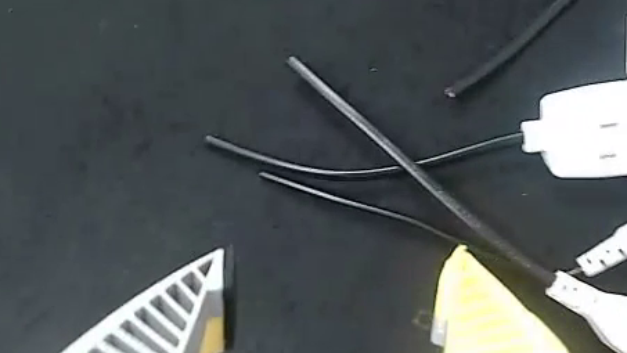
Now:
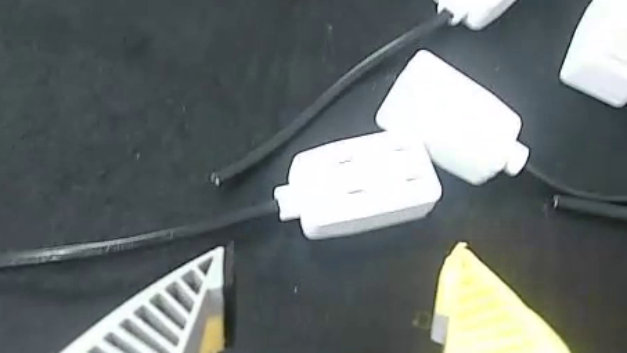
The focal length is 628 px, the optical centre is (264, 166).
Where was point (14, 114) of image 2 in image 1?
[260, 31]
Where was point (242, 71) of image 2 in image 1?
out of view
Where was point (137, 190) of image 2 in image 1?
[374, 101]
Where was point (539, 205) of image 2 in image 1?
out of view
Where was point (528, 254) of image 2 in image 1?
out of view
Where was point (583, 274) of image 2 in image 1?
out of view
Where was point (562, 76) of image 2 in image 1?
out of view
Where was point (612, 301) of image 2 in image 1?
out of view
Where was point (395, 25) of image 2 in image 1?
out of view
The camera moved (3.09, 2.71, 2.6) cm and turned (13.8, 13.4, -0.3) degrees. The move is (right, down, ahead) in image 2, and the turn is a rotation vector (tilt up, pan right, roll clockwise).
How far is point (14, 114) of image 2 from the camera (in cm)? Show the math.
Same point in image 1: (260, 31)
Lens distortion: small
With the camera's turn undone = (260, 31) rotated by (-13.8, -13.4, 0.3) degrees = (112, 183)
Parallax in x = 112 - 14 = 98 px
Pixels from centre = 112 - 264 = -152 px
Depth = (focal length * move right - pixels from centre * move ahead) / parallax = (628 * 3.09 - (-152) * 2.6) / 98 = (1940.52 - (-395.2)) / 98 = 2335.72 / 98 = 23.8 cm
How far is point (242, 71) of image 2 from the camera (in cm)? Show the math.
Same point in image 1: out of view, so can't triangulate
Depth ~ 25.9 cm
